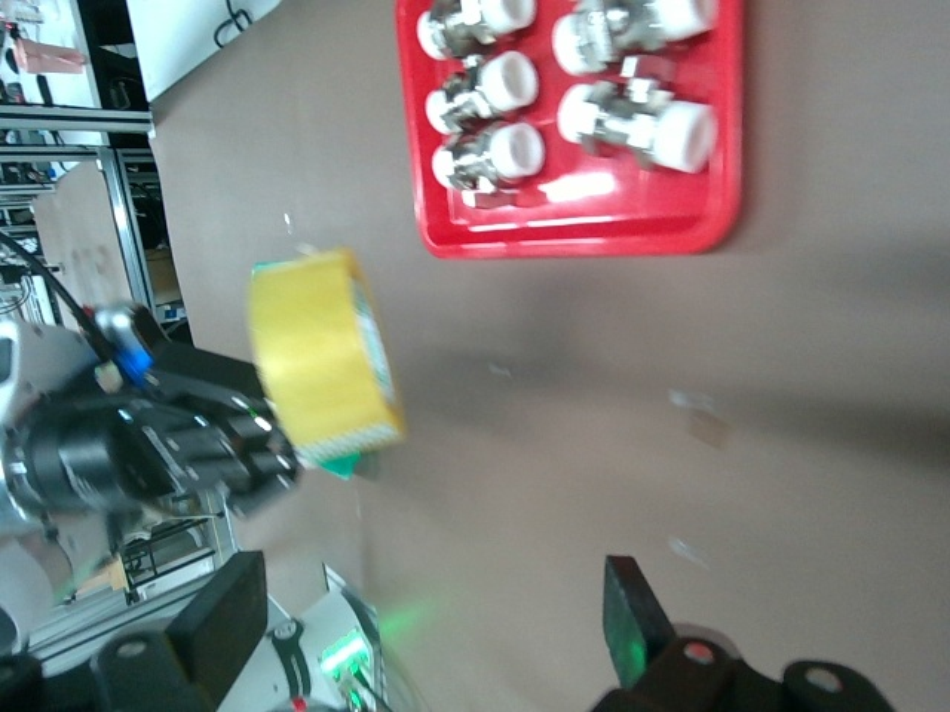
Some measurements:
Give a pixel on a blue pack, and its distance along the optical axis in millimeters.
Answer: I don't see any blue pack in this image.
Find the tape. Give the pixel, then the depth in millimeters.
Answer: (319, 367), 280 millimeters
